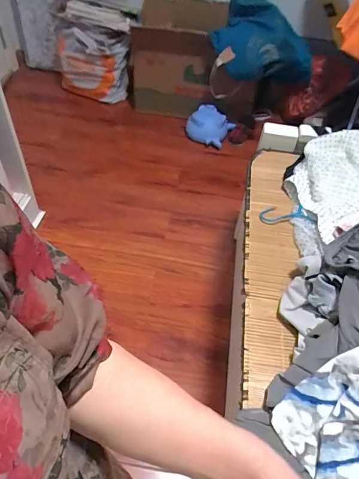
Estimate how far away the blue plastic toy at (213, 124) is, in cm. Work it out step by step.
Edge pixels: (191, 114), (225, 137)
Actual size ≈ 20.5 cm
Size in pixels = √((225 - 191)² + (137 - 114)²) = 41 px
Focal length ≈ 370 px
Depth = focal length · actual size / size in pixels = 370 · 20.5 / 41 = 185.0 cm
